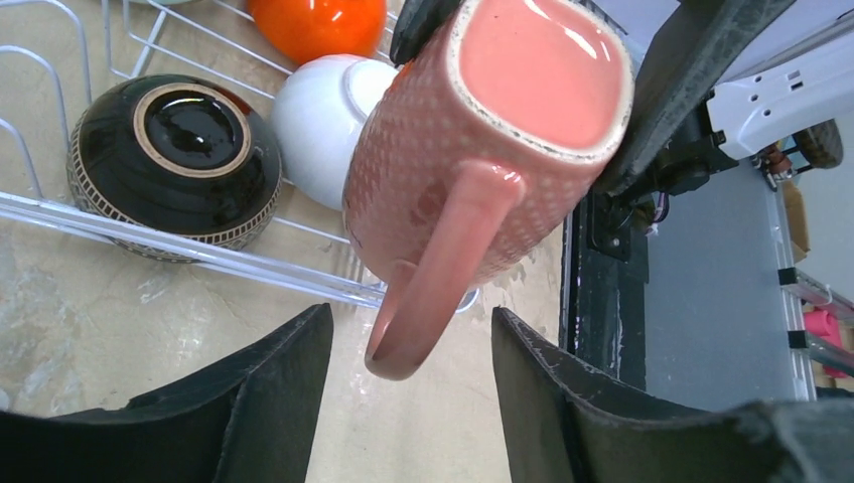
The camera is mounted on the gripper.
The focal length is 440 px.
1. Fingertips: closer than 10 cm to the salmon-pink mug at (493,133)?
Yep
2. closest to fingertips? the white bowl at (330,95) / the dish rack at (155,238)
The dish rack
